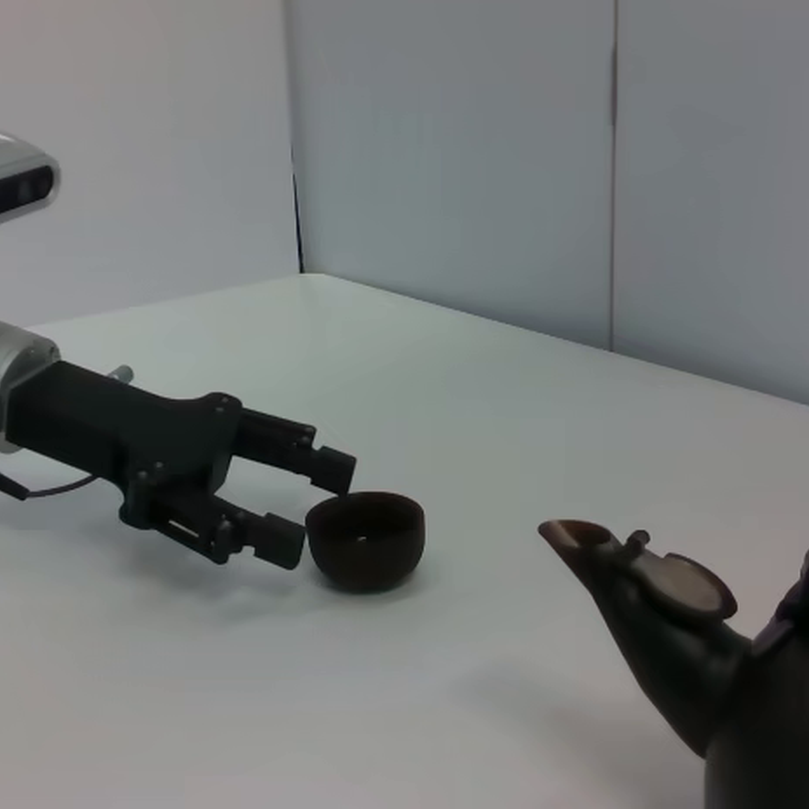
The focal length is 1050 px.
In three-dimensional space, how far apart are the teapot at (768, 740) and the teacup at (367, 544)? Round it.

23 cm

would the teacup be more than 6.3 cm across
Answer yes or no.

no

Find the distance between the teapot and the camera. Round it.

22 cm

